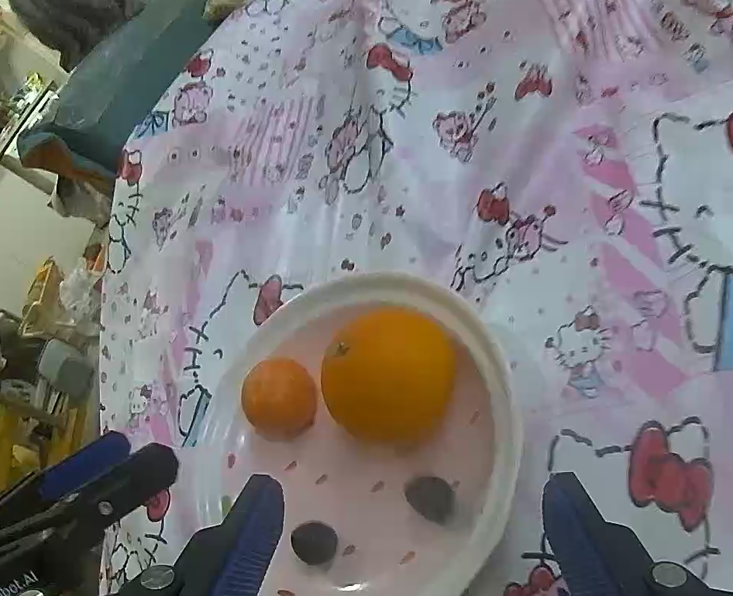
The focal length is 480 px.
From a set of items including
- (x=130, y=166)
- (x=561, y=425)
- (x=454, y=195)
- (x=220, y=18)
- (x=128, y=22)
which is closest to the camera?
(x=561, y=425)

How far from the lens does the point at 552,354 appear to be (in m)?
0.19

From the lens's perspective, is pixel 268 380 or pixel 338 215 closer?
pixel 268 380

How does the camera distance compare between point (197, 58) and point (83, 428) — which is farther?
point (83, 428)

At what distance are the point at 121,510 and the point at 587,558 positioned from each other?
0.16m

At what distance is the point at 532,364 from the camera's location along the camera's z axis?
198 mm

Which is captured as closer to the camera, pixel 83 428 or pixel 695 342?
pixel 695 342

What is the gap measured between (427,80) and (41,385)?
6.944ft

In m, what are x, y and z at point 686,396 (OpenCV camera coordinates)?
(0.117, 0.033, 0.144)

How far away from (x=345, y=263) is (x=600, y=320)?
0.543ft

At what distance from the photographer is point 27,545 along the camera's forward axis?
0.11 meters

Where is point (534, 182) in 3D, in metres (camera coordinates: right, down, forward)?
(0.090, -0.066, 0.247)

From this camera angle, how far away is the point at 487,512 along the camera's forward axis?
0.17m

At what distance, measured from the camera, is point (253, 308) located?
336 mm

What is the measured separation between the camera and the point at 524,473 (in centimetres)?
17.4

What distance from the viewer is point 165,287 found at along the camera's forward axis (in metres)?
0.40

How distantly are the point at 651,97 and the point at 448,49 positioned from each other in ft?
0.61

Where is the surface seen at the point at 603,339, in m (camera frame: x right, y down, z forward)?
(0.097, 0.015, 0.179)

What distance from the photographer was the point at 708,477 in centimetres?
12.8

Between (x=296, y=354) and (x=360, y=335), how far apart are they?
0.280ft

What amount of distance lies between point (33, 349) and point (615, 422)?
7.682ft

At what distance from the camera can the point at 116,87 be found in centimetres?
47.9

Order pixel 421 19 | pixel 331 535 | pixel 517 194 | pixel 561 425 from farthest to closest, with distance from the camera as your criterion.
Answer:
pixel 421 19 > pixel 517 194 > pixel 331 535 > pixel 561 425
